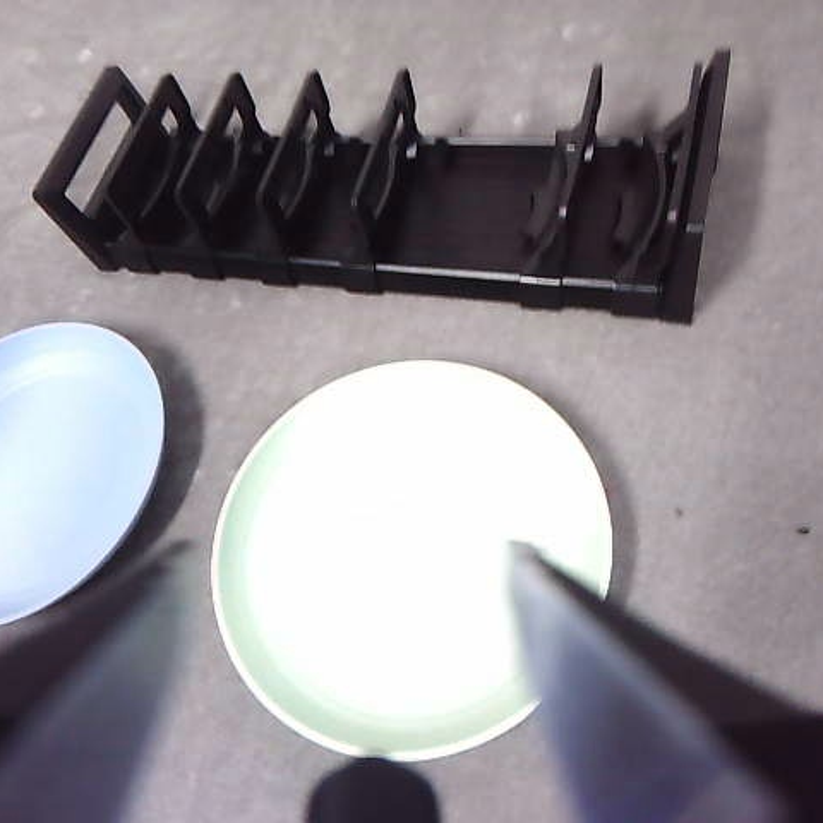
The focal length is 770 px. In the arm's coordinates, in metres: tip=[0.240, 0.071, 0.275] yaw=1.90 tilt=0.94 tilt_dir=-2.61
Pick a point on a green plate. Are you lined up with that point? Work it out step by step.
Green plate: at (414, 552)
Spot straight below the gripper: (515, 778)
Offset right in the picture ≈ -0.042 m
Offset up in the picture ≈ 0.105 m
Picture right, in the arm's axes = (cos(yaw), sin(yaw)) = (cos(1.90), sin(1.90)) = (-0.323, 0.946)
Picture up, in the arm's axes = (-sin(yaw), cos(yaw)) = (-0.946, -0.323)
Move = offset right × picture right + offset up × picture up = -0.042 × (-0.323, 0.946) + 0.105 × (-0.946, -0.323) = (-0.086, -0.074) m
Goal = tip + move = (0.240, 0.071) + (-0.086, -0.074) = (0.154, -0.003) m
Length of the move = √((-0.086)² + (-0.074)²) = 0.113 m
Lined up (within 0.02 m)? 0.113 ≥ 0.02, so no
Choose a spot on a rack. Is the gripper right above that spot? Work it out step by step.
Rack: at (393, 196)
Spot straight below the gripper: (515, 778)
Offset right in the picture ≈ -0.045 m
Offset up in the picture ≈ 0.332 m
Picture right, in the arm's axes = (cos(yaw), sin(yaw)) = (cos(1.90), sin(1.90)) = (-0.323, 0.946)
Picture up, in the arm's axes = (-sin(yaw), cos(yaw)) = (-0.946, -0.323)
Move = offset right × picture right + offset up × picture up = -0.045 × (-0.323, 0.946) + 0.332 × (-0.946, -0.323) = (-0.300, -0.150) m
Goal = tip + move = (0.240, 0.071) + (-0.300, -0.150) = (-0.060, -0.079) m
Length of the move = √((-0.300)² + (-0.150)²) = 0.335 m
Lined up (within 0.02 m)? 0.335 ≥ 0.02, so no
